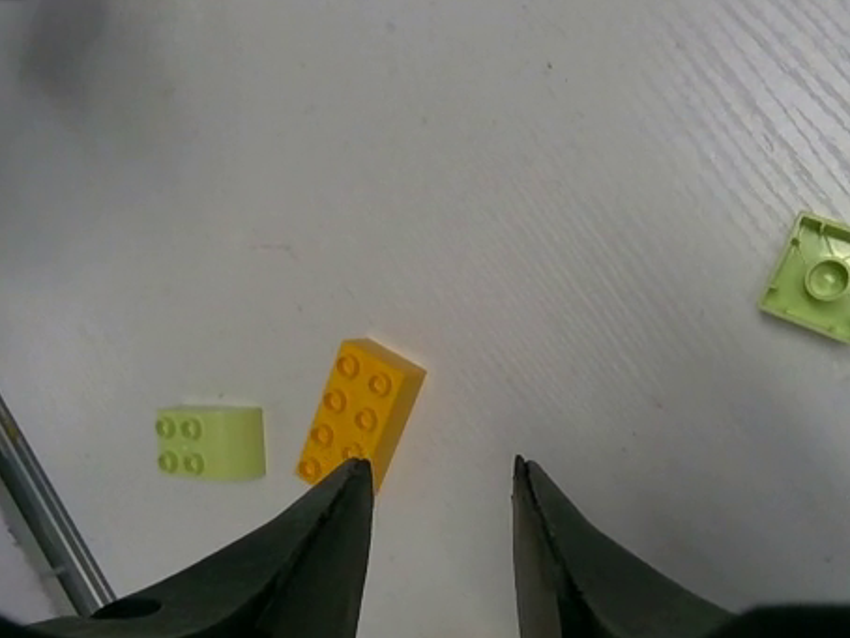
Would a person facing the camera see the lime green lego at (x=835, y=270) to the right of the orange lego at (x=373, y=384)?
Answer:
No
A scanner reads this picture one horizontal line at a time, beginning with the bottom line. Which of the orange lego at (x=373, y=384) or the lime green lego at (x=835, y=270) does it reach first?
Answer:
The orange lego
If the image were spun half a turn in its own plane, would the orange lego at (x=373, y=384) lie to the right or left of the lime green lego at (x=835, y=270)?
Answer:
Right
